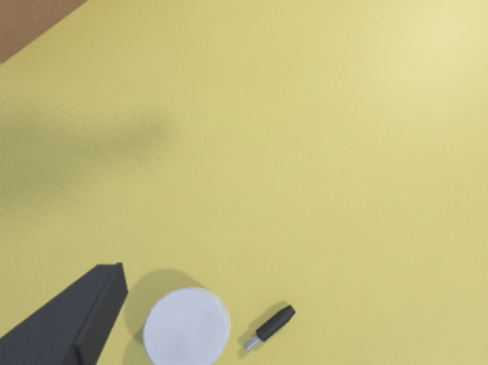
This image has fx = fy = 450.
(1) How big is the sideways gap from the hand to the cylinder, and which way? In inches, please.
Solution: Left 2.8in.
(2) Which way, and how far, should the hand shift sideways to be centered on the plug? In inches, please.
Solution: Left 1.0in.
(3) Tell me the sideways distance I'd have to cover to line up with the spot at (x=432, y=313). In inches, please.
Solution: Right 3.1in.
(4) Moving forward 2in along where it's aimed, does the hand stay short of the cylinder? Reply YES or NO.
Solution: YES.
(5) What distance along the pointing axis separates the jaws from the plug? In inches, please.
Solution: 4.3in.
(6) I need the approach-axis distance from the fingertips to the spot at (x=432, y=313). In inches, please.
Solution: 4.9in.
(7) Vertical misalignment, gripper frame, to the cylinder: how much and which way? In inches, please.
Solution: Down 4.8in.
